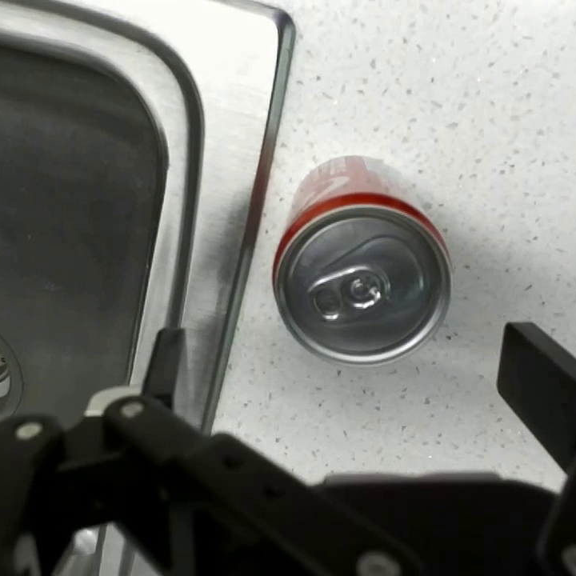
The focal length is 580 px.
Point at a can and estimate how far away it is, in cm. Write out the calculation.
Pixel: (361, 277)
Edges: (281, 315), (426, 216)
Apparent size = √((426 - 281)² + (315 - 216)²) = 176 px
True size ≈ 5.4 cm
Distance from the camera = focal length × true size / apparent size = 580 × 5.4 / 176 = 17.8 cm
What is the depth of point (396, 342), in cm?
18.4
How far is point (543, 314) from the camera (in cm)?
27.9
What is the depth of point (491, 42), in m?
0.245
